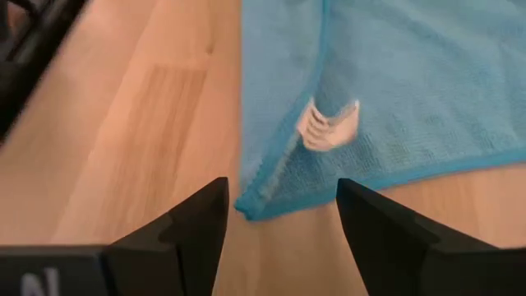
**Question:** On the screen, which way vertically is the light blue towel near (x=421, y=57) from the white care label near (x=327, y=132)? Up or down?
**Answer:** Up.

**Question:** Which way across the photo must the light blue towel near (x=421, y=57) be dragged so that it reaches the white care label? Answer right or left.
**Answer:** Left.

